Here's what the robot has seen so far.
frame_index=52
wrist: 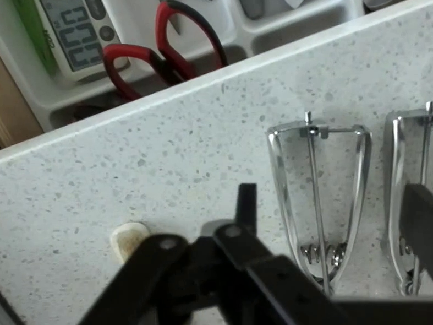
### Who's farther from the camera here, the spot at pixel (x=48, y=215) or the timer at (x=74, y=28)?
The timer at (x=74, y=28) is farther.

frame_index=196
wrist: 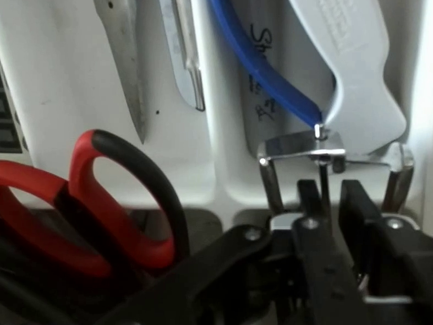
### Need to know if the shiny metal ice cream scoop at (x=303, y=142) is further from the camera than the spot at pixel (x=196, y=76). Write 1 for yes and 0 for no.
0

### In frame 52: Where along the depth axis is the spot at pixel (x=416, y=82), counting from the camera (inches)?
About 8.9 in.

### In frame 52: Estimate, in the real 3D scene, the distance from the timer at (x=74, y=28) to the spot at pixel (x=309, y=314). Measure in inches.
13.7 in

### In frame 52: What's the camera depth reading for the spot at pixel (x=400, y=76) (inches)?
Maybe 8.9 in.

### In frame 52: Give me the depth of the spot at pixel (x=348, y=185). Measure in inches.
Roughly 9.8 in from the viewpoint.

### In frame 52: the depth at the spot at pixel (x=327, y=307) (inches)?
Roughly 3.2 in from the viewpoint.

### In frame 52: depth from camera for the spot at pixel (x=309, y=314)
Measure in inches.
3.1 in.

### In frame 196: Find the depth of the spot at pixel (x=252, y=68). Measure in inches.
Roughly 6.8 in from the viewpoint.

